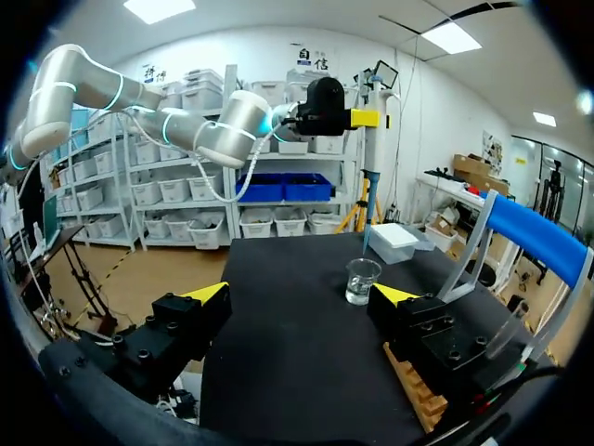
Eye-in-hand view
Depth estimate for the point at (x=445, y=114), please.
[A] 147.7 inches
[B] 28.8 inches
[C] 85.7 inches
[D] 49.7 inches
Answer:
C
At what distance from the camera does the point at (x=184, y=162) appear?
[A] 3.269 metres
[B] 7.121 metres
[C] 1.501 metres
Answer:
C
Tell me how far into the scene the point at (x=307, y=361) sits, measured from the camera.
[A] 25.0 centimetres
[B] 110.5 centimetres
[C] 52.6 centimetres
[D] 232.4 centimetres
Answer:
A
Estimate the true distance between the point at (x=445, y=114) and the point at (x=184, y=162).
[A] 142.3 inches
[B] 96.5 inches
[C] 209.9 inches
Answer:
A
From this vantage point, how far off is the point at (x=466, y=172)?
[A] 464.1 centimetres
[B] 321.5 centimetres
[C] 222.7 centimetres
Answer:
C
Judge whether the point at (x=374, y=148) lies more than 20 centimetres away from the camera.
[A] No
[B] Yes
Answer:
B
